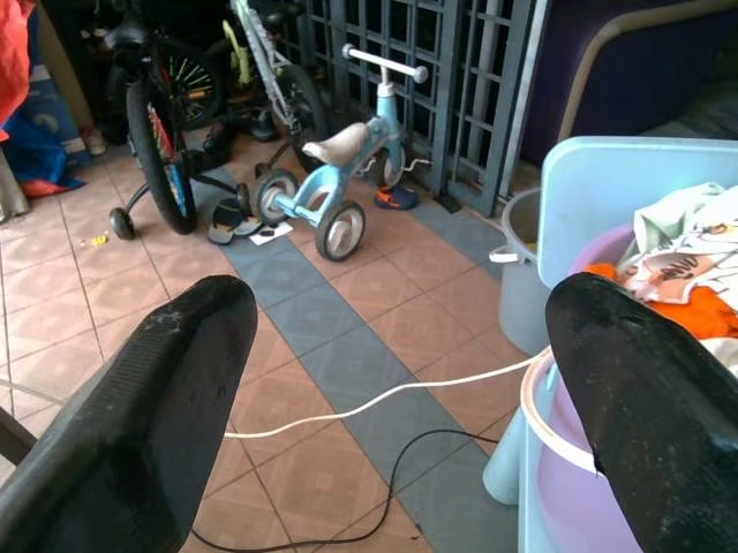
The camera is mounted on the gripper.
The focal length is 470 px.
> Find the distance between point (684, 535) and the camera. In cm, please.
6.3 centimetres
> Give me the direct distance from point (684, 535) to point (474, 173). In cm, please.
149.0 centimetres
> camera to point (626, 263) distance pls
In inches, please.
17.2 inches
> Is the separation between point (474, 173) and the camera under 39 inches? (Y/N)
N
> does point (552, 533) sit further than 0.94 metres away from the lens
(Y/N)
N
